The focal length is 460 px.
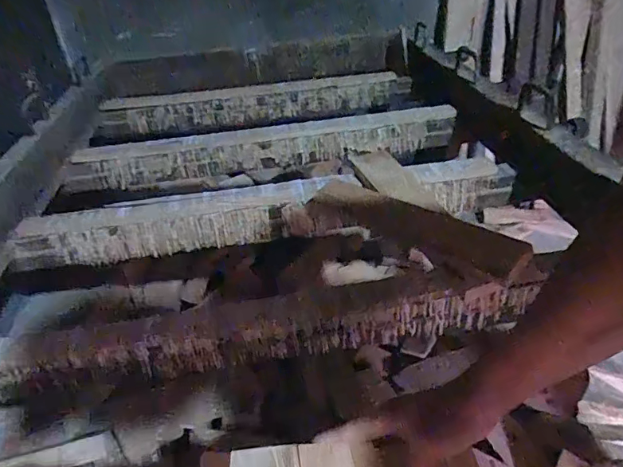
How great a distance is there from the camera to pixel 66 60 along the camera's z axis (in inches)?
51.26

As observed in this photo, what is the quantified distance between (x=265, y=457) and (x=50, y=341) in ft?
1.218

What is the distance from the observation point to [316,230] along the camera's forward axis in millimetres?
941

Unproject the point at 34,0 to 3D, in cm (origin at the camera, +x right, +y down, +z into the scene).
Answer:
(-65.5, -55.1, 109.1)

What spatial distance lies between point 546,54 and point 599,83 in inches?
9.13

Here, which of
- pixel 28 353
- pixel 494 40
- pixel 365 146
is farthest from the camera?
pixel 494 40

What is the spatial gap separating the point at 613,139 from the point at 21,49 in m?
1.878

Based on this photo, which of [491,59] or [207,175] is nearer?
[207,175]

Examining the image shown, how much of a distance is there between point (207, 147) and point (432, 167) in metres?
0.534

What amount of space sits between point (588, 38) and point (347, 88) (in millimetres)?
987

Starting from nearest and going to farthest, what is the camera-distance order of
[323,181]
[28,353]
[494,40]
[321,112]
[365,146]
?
1. [28,353]
2. [323,181]
3. [365,146]
4. [321,112]
5. [494,40]

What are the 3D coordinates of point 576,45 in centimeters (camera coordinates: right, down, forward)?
(95.0, -67.6, 165.3)

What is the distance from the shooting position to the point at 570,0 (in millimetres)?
1631

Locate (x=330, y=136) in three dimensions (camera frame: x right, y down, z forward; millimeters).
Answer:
(46, -237, 1128)

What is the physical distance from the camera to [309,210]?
0.903 m

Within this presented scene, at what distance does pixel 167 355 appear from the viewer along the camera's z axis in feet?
2.088

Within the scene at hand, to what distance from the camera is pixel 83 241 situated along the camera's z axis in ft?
2.852

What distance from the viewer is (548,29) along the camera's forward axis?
1653 millimetres

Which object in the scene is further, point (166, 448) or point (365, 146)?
point (365, 146)

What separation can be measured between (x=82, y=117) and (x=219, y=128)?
0.380 m

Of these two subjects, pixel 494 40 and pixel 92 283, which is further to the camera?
pixel 494 40

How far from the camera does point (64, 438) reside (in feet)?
2.964

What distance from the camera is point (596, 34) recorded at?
1.664 meters
